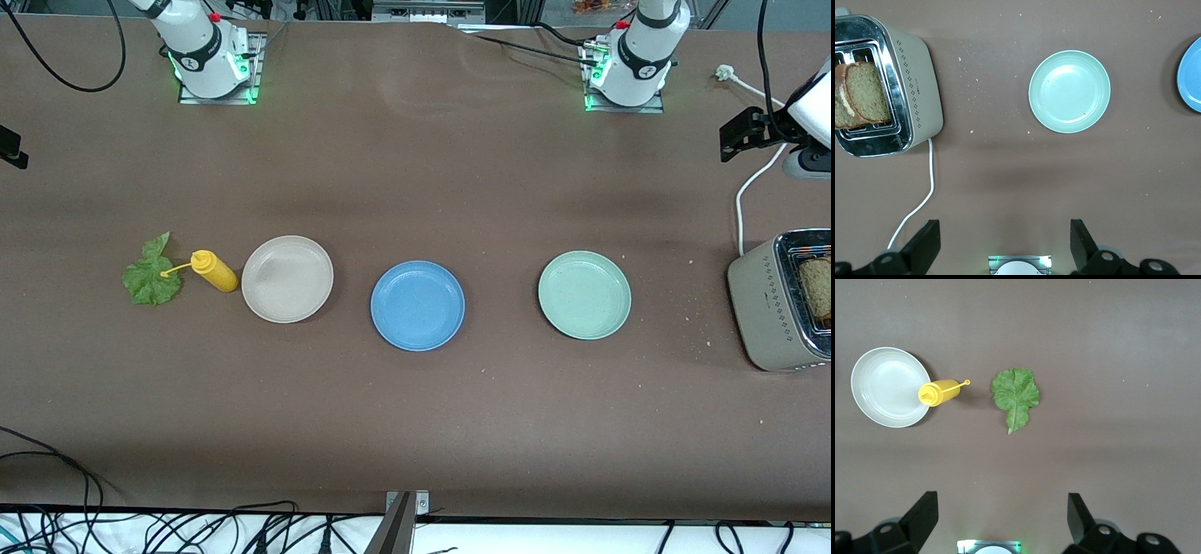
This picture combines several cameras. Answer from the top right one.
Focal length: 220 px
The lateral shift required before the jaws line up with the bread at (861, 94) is 26 cm to the left.
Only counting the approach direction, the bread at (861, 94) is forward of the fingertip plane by 22 cm.
